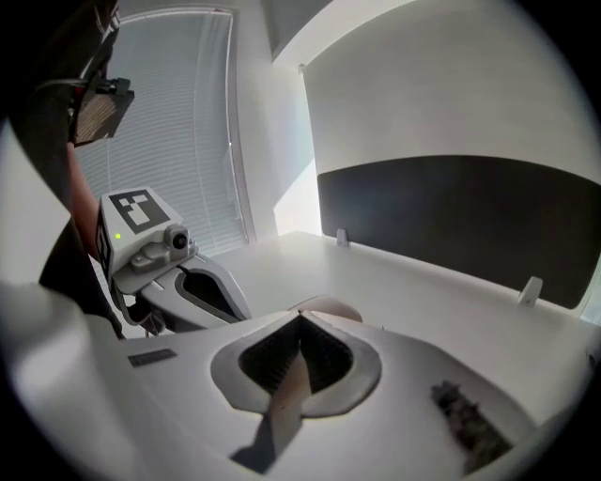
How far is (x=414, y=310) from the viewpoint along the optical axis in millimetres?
189

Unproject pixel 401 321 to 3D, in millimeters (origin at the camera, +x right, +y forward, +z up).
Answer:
(155, 178, -130)

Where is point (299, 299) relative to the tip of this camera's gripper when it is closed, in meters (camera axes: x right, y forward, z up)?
(0.000, 0.163, -0.067)

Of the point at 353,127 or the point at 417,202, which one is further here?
the point at 353,127

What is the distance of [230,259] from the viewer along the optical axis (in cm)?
49.6

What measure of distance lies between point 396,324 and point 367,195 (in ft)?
1.023

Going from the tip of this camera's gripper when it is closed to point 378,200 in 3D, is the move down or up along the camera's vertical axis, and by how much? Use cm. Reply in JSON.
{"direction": "up", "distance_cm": 15.3}

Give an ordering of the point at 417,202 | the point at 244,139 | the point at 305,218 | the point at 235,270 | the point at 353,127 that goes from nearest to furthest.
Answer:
the point at 417,202
the point at 235,270
the point at 353,127
the point at 244,139
the point at 305,218

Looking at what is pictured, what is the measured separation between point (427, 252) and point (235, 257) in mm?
598

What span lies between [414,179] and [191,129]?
2.716ft

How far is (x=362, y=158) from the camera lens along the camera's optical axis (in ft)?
1.621

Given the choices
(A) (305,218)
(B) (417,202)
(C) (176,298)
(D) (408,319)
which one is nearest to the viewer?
(C) (176,298)

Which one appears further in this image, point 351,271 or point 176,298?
point 351,271

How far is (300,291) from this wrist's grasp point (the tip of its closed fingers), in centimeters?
19.4

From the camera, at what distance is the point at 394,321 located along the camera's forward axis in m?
0.182

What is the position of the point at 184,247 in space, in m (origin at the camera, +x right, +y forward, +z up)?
(-0.129, 0.128, -0.009)

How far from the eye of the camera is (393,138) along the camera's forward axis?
377mm

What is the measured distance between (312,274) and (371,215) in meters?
0.228

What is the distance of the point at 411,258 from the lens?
31.5cm

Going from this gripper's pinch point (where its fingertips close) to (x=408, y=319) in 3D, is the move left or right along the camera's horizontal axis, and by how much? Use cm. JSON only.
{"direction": "right", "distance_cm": 17.4}

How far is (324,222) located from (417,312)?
41.3cm

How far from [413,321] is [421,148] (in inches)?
19.12

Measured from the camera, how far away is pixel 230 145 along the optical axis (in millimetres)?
529

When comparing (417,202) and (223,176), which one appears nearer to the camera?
(417,202)

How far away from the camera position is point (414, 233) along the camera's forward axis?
11.21 inches

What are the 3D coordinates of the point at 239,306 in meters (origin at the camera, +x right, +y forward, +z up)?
(-0.064, 0.129, -0.069)

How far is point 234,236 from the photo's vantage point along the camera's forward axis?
62.8 centimetres
